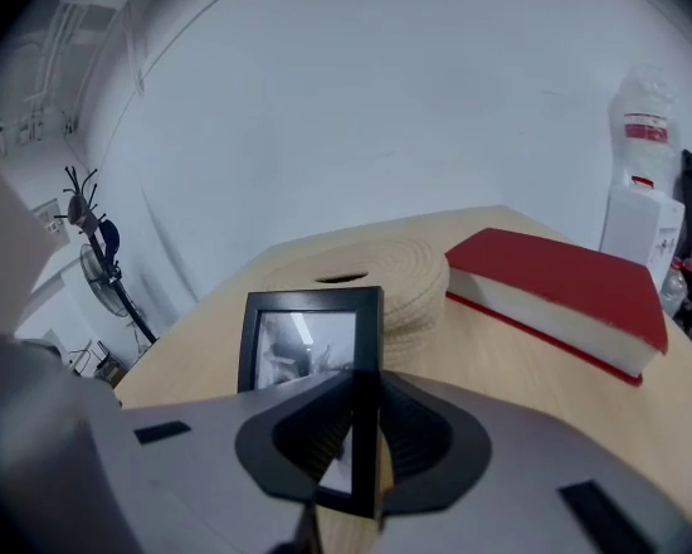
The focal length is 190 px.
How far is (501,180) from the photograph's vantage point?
1.719 ft

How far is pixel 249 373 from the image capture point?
12.7 cm

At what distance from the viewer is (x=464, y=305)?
0.222 meters

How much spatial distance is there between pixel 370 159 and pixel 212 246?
1028 mm

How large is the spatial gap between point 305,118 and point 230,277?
65.3 centimetres

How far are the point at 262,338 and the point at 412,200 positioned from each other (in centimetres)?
69.7

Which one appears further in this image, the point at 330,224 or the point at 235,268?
the point at 235,268

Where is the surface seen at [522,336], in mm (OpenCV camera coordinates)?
(190, 65, 151)

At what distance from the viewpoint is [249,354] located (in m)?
0.131

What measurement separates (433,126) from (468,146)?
0.467 feet

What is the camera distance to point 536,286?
0.142 m

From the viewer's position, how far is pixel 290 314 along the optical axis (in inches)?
5.17

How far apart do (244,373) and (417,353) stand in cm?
16.0

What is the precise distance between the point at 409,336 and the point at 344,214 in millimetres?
679

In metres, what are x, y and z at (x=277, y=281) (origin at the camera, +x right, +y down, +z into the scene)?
(-0.081, 0.005, 0.221)

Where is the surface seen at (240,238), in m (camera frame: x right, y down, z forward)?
(-0.566, -0.205, 0.959)

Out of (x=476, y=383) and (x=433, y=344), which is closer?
(x=476, y=383)

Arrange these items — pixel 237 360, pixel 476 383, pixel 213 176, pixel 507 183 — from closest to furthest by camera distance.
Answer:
pixel 476 383 < pixel 237 360 < pixel 507 183 < pixel 213 176

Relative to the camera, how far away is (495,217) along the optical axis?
0.468 meters

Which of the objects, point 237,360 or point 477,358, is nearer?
point 477,358

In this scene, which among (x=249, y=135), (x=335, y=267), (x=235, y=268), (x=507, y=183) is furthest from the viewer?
(x=235, y=268)

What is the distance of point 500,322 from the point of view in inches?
7.02

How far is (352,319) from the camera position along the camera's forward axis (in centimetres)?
11.8
